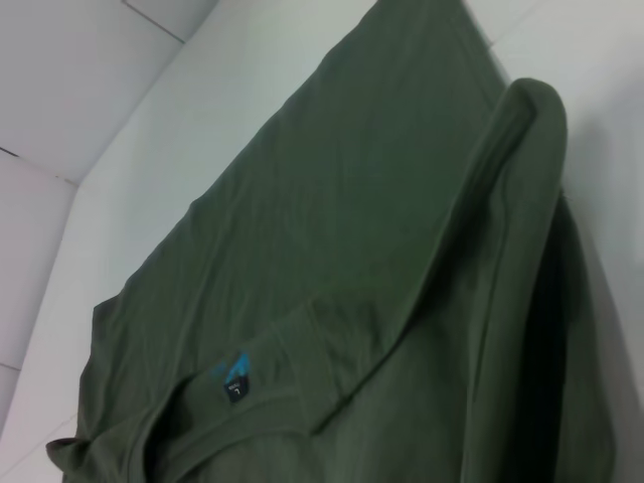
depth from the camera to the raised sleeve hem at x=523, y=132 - 27.9 centimeters
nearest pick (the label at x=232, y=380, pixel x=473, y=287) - Pixel x=473, y=287
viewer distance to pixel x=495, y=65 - 32.9 centimeters
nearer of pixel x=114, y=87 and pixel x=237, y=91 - Pixel x=237, y=91
